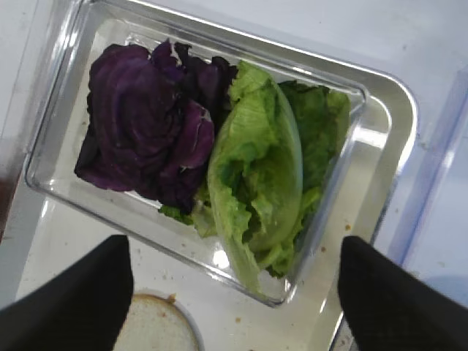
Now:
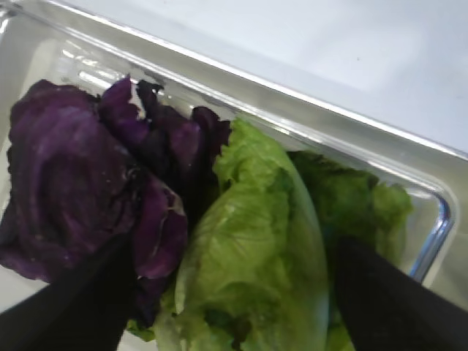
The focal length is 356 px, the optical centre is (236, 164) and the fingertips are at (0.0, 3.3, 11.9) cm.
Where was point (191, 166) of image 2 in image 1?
[213, 94]
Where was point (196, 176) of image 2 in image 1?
[216, 101]
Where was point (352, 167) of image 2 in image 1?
[314, 84]
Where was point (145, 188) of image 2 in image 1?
[185, 106]
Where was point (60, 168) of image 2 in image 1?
[130, 98]
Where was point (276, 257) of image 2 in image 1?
[269, 129]
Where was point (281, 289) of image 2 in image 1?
[272, 145]
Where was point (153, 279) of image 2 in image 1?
[192, 170]
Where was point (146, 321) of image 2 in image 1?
[186, 209]
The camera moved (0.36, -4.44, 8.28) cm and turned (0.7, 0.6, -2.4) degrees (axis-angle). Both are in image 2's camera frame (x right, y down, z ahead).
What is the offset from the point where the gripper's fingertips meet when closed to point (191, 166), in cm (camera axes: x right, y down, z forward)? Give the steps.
In image 1: (213, 94)
Lens distortion: small
With the camera's turn undone = (213, 94) rotated by (-0.7, -0.6, 2.4) degrees = (212, 97)
Disparity in y = 97 - 166 = -69 px
Pixels from centre = 97 - 164 = -67 px
Depth = (focal length * move down - pixels from centre * move ahead) / disparity = (356 * (-4.44) - (-67) * 8.28) / (-69) = (-1580.64 - (-554.76)) / (-69) = -1025.88 / (-69) = 14.9 cm
Right of the camera = (x - centre x) * depth / focal length = (191 - 236) * 14.9 / 356 = -1.9 cm
Down from the camera = (y - centre y) * depth / focal length = (166 - 164) * 14.9 / 356 = 0.1 cm
Offset = (right, down, depth) - fingertips = (-1.9, 0.1, 14.9) - (0.0, 3.3, 11.9) = (-1.9, -3.2, 3.0) cm
Between the fingers? no
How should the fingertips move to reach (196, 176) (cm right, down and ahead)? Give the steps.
In image 1: (216, 101)
Lens distortion: small
With the camera's turn undone = (216, 101) rotated by (-0.7, -0.6, 2.4) degrees = (215, 105)
Disparity in y = 105 - 176 = -71 px
Pixels from centre = 105 - 164 = -59 px
Depth = (focal length * move down - pixels from centre * move ahead) / disparity = (356 * (-4.44) - (-59) * 8.28) / (-71) = (-1580.64 - (-488.52)) / (-71) = -1092.12 / (-71) = 15.4 cm
Right of the camera = (x - centre x) * depth / focal length = (196 - 236) * 15.4 / 356 = -1.7 cm
Down from the camera = (y - centre y) * depth / focal length = (176 - 164) * 15.4 / 356 = 0.5 cm
Offset = (right, down, depth) - fingertips = (-1.7, 0.5, 15.4) - (0.0, 3.3, 11.9) = (-1.7, -2.8, 3.5) cm
Between the fingers? no
